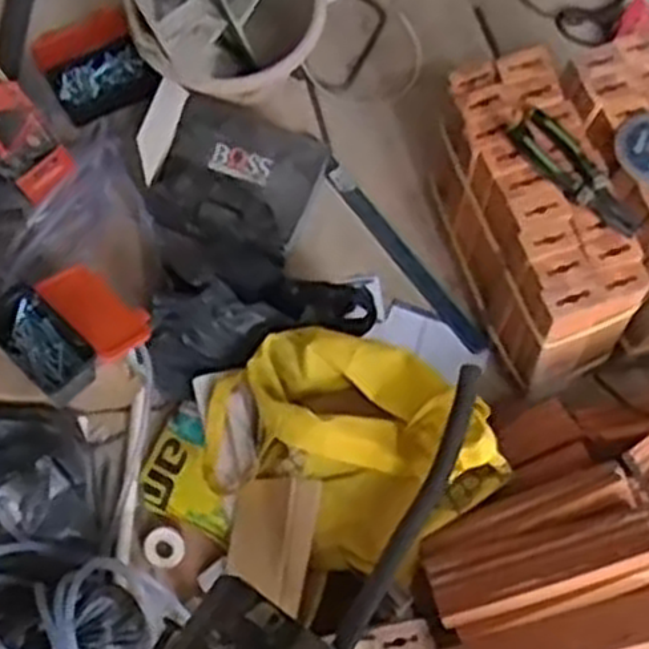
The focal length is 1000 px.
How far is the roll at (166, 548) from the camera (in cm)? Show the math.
Edges: (163, 525), (163, 570)
True size parallel to the image plane ≈ 5.8 cm
Size in pixels = 570 − 525 = 45 px
Depth = focal length × true size ÷ size in pixels = 1000 × 5.8 ÷ 45 = 128.9 cm
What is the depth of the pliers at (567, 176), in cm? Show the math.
Edges: (516, 114), (635, 234)
True size parallel to the image plane ≈ 19.8 cm
Size in pixels = √((635 − 516)² + (234 − 114)²) = 169 px
Depth = focal length × true size ÷ size in pixels = 1000 × 19.8 ÷ 169 = 117.2 cm
